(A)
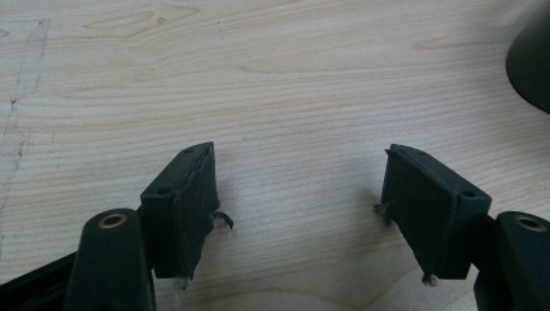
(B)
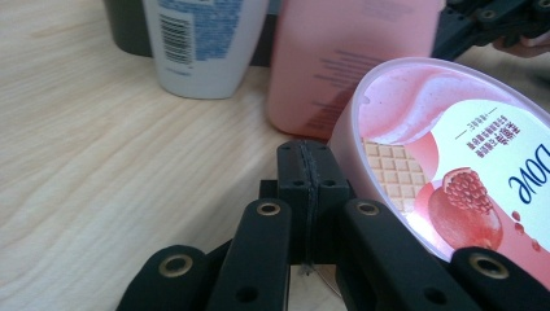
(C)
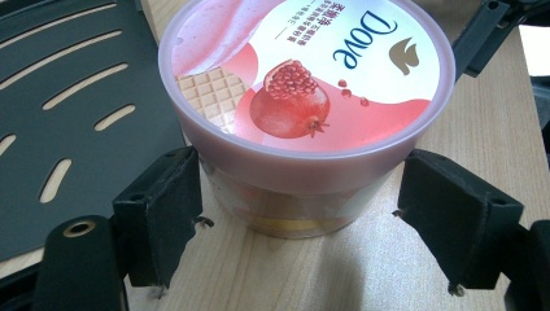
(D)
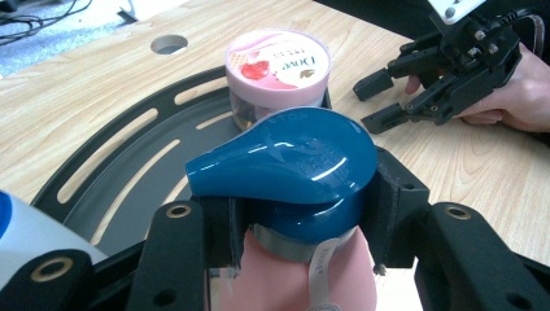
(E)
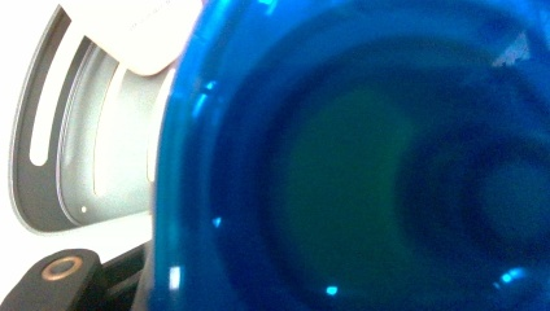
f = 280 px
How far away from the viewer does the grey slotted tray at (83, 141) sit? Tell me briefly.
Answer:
Roughly 21.0 cm from the viewpoint.
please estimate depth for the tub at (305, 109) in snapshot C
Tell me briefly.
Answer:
Estimated at 7.2 cm.
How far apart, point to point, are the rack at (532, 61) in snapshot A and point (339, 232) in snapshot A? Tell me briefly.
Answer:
Somewhere around 11.9 cm.
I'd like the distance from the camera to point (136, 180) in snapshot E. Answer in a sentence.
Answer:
That's 20.7 cm.
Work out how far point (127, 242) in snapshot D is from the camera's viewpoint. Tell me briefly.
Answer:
21.8 cm, roughly.
